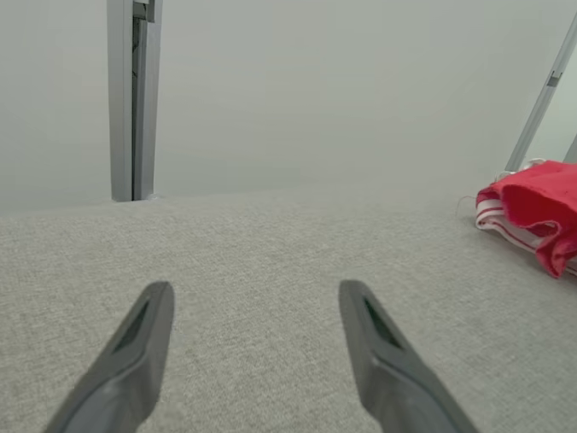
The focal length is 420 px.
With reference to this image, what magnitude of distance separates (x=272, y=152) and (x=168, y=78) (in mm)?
218

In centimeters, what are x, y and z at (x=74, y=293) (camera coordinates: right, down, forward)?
(-9.8, 3.5, 18.6)

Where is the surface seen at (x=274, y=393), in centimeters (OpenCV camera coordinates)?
(-0.5, 6.6, 15.3)

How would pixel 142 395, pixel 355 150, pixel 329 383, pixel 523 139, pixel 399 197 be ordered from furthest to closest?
pixel 523 139
pixel 355 150
pixel 399 197
pixel 329 383
pixel 142 395

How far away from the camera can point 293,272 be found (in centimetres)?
23.7

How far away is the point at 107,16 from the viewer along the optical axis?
477mm

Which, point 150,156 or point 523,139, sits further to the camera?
point 523,139

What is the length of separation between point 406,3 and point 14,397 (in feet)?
2.550

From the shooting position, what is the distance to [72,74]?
478 millimetres

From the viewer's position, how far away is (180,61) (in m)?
0.560

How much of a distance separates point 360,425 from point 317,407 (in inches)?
0.64

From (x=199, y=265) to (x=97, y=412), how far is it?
0.163 meters

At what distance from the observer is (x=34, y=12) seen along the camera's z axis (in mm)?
430

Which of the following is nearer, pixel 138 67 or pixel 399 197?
pixel 399 197

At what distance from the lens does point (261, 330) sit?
0.184 metres

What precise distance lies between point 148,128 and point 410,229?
39.9 centimetres

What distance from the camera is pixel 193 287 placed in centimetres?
20.5

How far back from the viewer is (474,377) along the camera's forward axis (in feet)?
0.603

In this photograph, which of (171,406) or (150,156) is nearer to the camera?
(171,406)

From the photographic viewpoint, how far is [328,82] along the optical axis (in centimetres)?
71.2

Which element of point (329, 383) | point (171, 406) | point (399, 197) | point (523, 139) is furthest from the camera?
point (523, 139)

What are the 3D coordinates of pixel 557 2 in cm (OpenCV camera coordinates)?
(57.5, -45.8, 93.2)

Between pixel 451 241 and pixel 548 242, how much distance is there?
0.202 feet
